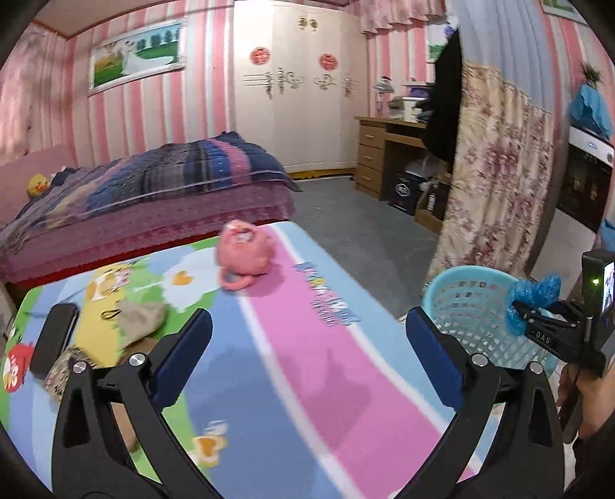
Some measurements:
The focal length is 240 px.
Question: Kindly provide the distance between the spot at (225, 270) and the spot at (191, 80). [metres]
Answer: 2.87

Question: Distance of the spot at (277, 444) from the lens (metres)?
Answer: 0.15

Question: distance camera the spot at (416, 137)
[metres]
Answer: 1.52

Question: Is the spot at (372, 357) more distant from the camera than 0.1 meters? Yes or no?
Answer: yes

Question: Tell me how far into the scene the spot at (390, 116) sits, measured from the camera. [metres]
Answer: 1.99

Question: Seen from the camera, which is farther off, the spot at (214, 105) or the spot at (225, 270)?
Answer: spot at (214, 105)

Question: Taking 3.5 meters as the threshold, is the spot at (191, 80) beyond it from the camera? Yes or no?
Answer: no

